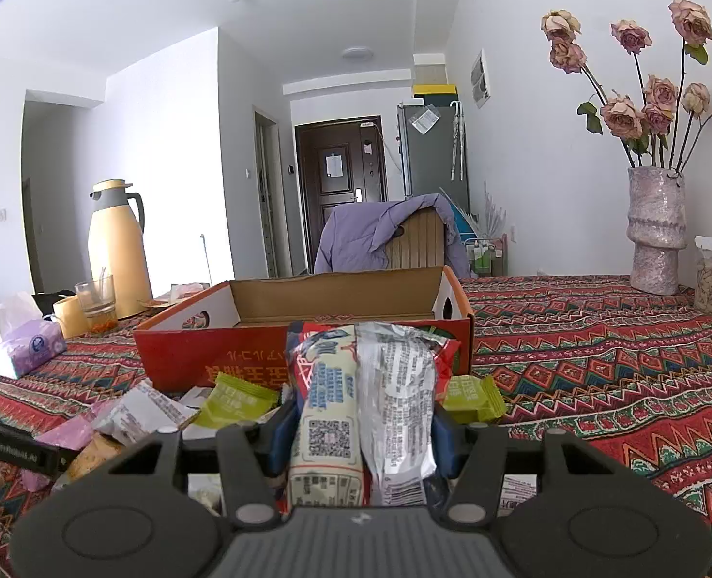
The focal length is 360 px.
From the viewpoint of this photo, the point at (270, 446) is 0.09 m away.
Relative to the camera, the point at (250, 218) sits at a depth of 3.27 m.
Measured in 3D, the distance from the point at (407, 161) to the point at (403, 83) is 1.94 m.
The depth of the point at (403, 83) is 4.14 m.
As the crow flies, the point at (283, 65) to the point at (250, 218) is 1.99 m.
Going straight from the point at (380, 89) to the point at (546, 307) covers 4.73 m.
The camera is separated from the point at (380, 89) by 4.34 m.
